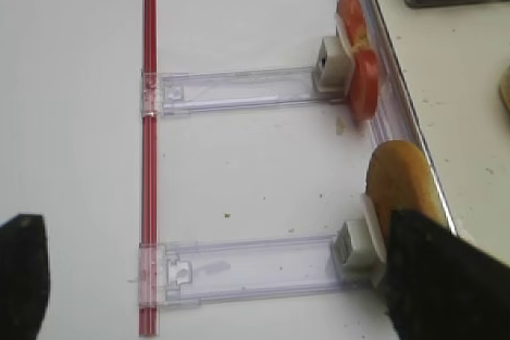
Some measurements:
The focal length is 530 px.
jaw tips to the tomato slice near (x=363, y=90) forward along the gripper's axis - 225 millimetres
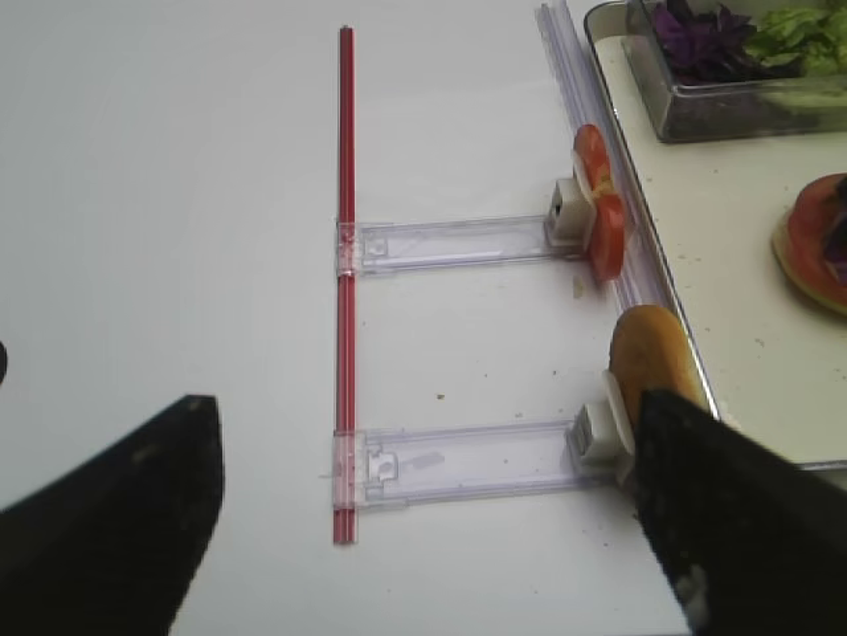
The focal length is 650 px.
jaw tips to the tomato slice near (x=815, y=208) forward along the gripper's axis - 264 millimetres
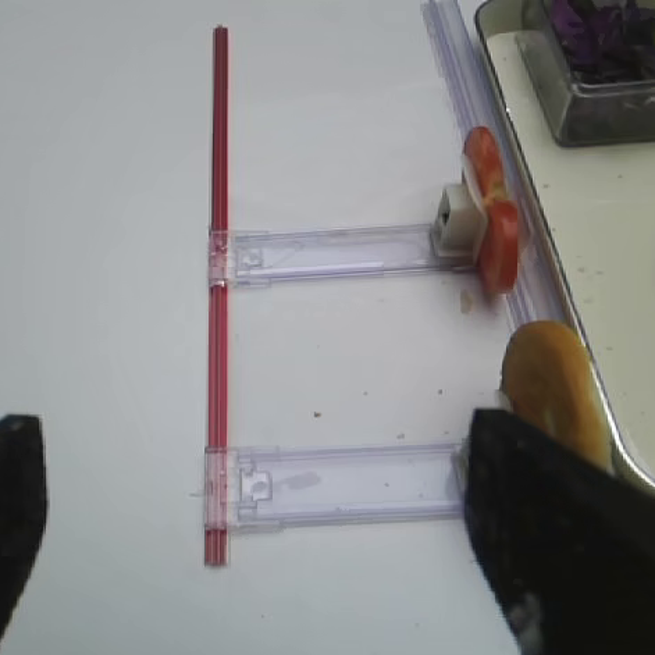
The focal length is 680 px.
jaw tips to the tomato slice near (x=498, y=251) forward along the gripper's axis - 220 millimetres
